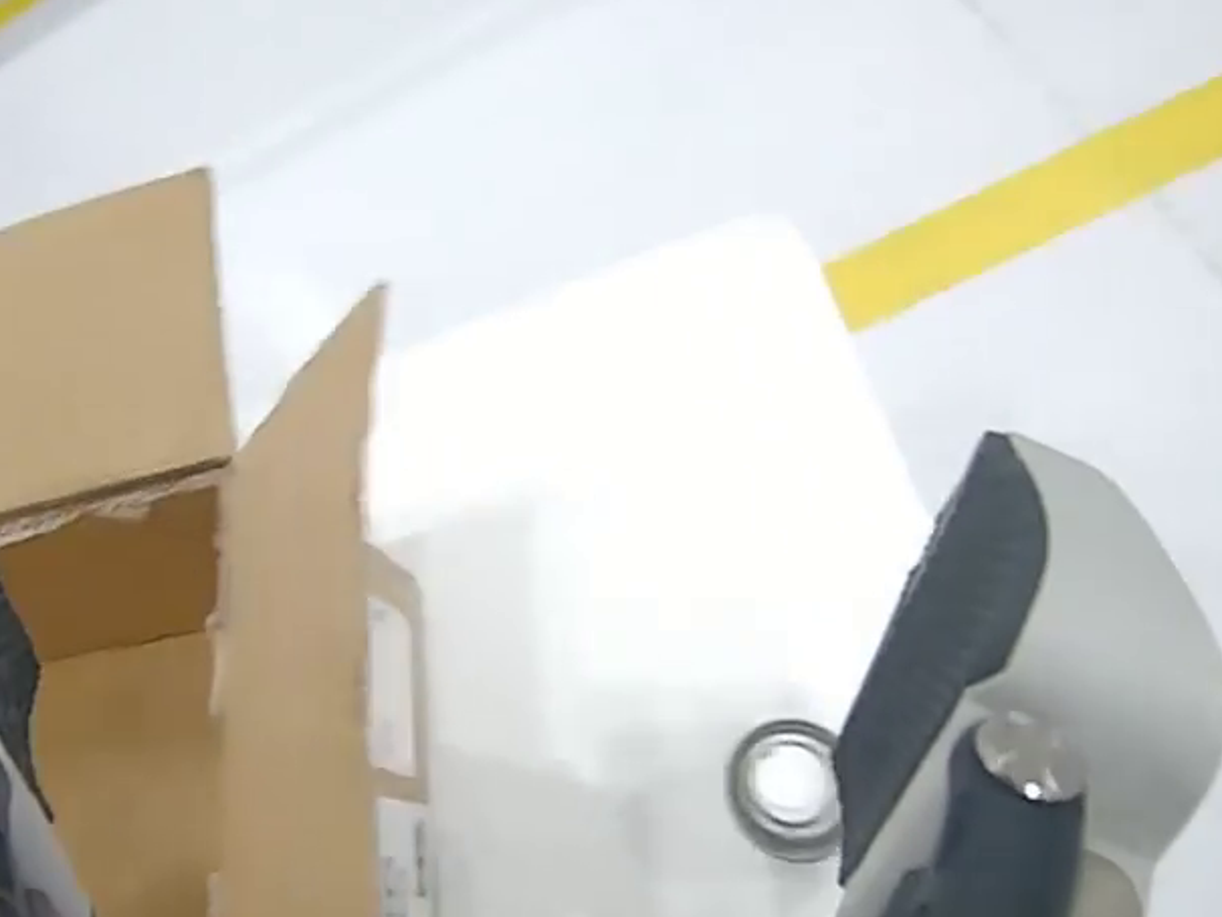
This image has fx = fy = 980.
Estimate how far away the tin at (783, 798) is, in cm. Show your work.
Physical span ≈ 5.1 cm
Opposite edges: (783, 720), (783, 859)
Span in pixels = 859 - 720 = 139 px
Distance = focal length · physical span / span in pixels = 980 · 5.1 / 139 = 36.0 cm
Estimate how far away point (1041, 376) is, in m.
0.921
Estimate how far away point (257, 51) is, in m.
1.702
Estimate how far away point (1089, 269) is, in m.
0.950
